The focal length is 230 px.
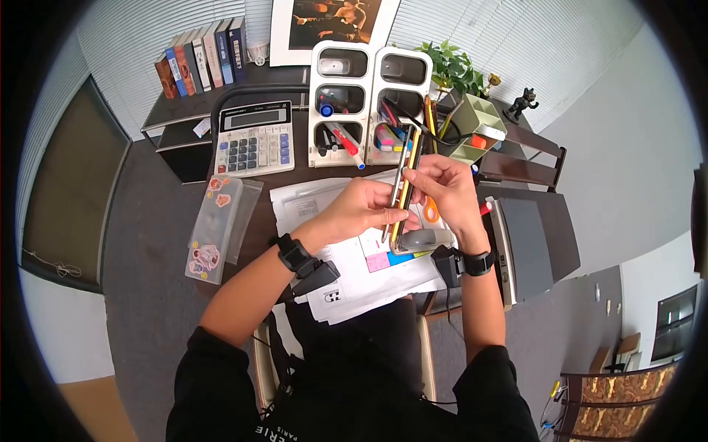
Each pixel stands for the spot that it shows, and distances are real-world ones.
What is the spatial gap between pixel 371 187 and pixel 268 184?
0.653 ft

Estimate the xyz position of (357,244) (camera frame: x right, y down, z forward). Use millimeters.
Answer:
(-10, 39, 381)

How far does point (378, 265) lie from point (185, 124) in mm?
1053

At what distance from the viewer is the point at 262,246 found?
0.35 m

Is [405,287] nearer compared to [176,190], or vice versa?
[405,287]

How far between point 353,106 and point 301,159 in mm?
160

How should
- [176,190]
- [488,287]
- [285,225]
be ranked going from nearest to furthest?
1. [488,287]
2. [285,225]
3. [176,190]

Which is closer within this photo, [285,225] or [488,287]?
[488,287]

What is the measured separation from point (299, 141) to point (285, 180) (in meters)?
0.10

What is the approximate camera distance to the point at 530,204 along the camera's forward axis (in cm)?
66.7

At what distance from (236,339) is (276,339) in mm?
296

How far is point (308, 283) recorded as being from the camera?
0.31 metres

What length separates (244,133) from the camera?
38.6cm

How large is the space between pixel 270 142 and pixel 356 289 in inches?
12.27

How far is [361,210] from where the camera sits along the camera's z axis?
29.5 centimetres

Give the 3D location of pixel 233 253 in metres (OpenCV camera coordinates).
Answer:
(-0.216, 0.054, 0.333)

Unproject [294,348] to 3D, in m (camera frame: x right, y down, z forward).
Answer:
(-0.164, 0.304, 0.465)

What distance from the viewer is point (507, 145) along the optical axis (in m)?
1.23

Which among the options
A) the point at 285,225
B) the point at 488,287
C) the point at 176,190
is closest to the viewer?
the point at 488,287

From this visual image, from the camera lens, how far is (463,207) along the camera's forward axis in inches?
10.83

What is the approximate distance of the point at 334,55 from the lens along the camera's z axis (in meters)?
0.37

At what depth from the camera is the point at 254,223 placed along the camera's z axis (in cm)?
35.6
